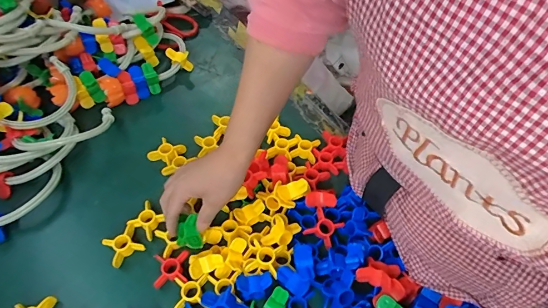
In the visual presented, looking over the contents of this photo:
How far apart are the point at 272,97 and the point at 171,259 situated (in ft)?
0.79

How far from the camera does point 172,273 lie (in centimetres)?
45.6

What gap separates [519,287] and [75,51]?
701mm

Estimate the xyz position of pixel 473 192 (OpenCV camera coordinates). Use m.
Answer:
(0.125, 0.024, 0.229)

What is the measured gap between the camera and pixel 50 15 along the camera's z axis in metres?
0.61

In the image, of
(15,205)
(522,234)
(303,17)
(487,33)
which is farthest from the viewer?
(15,205)

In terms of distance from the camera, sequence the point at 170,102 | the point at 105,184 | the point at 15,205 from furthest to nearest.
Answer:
the point at 170,102
the point at 105,184
the point at 15,205

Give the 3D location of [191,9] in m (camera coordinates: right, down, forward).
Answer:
(-0.179, -0.312, 0.798)

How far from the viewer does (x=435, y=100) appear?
0.19 meters

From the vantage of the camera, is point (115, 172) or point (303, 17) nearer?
point (303, 17)

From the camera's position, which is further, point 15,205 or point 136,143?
point 136,143

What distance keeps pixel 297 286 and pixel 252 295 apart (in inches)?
2.14

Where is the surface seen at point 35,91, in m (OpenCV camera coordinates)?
(-0.380, -0.100, 0.594)

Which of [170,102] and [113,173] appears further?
[170,102]

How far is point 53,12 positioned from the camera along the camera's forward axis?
0.61 m

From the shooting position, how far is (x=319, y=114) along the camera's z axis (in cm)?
62.8

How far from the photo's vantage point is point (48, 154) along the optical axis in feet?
1.73

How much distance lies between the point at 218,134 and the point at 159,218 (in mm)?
159

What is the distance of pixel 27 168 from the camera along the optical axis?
52.1cm

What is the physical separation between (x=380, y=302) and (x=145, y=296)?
10.99 inches

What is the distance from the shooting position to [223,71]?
27.47 inches

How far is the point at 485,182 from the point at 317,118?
16.66 inches

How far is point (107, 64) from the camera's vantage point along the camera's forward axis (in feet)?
2.08
